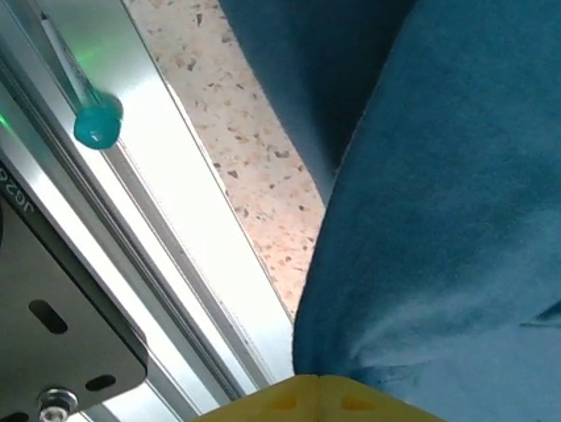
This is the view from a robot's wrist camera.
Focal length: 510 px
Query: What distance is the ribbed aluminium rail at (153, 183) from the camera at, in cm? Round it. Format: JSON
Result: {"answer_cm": 18}
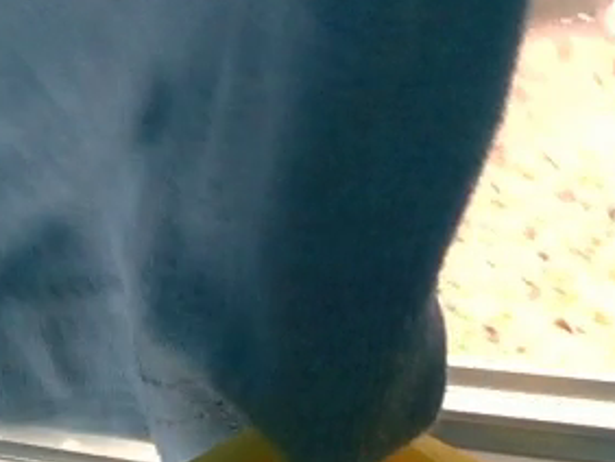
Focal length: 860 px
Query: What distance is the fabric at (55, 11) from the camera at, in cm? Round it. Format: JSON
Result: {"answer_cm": 13}
